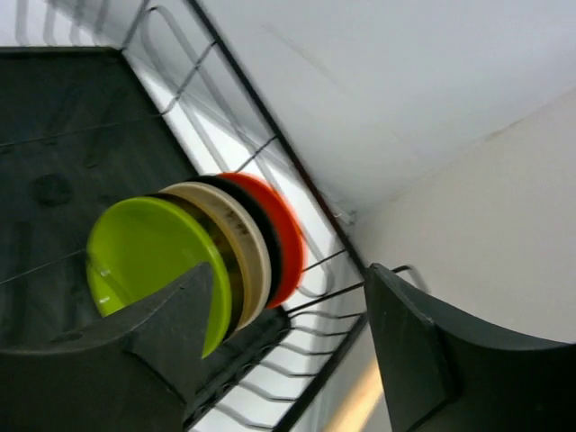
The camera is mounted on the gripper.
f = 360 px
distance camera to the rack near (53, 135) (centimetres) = 37.0
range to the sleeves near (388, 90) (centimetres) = Not found
